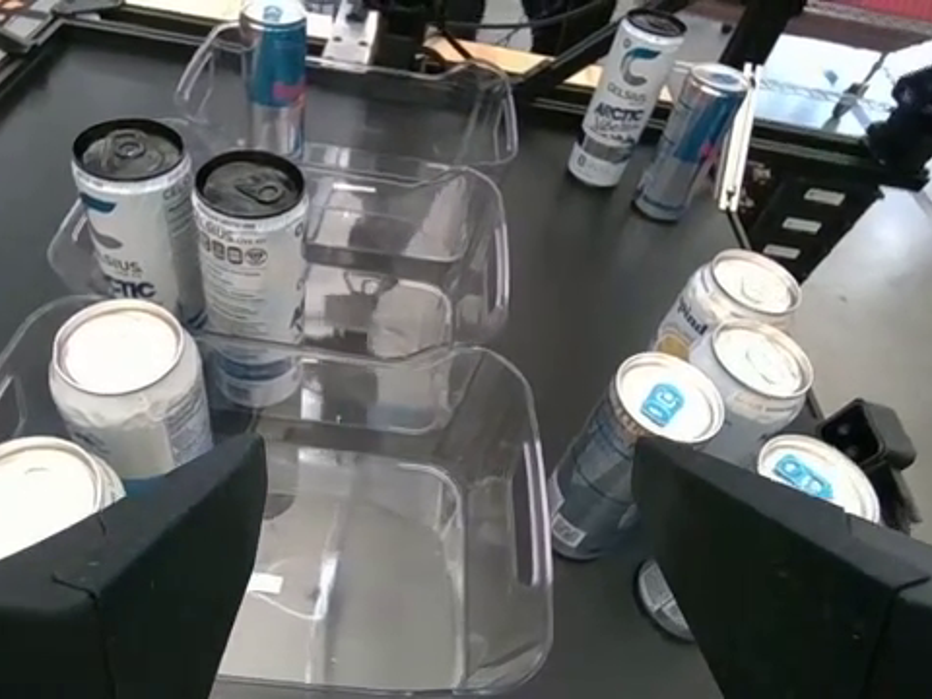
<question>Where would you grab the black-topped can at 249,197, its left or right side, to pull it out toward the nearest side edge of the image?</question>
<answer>left</answer>
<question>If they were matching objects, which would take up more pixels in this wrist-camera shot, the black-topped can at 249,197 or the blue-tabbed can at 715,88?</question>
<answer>the black-topped can</answer>
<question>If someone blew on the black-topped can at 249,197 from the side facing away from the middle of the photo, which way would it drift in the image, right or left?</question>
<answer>right</answer>
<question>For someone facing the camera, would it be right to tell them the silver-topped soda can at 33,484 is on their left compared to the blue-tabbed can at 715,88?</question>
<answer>no</answer>
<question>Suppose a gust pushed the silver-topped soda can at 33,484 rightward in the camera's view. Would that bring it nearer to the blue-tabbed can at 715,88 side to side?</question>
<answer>yes</answer>
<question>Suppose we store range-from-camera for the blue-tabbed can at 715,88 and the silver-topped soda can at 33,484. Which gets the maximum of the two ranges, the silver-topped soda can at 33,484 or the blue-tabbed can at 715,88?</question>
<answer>the blue-tabbed can</answer>
